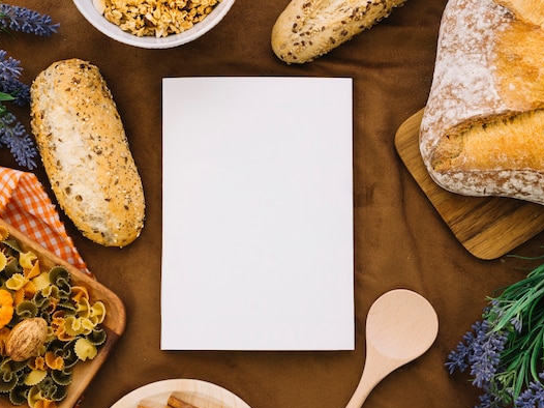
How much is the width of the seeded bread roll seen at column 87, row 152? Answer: Around 7 cm
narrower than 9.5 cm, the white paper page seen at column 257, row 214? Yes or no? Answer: No
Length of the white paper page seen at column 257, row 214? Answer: Around 22 cm
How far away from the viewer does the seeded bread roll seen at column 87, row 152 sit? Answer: Around 84 cm
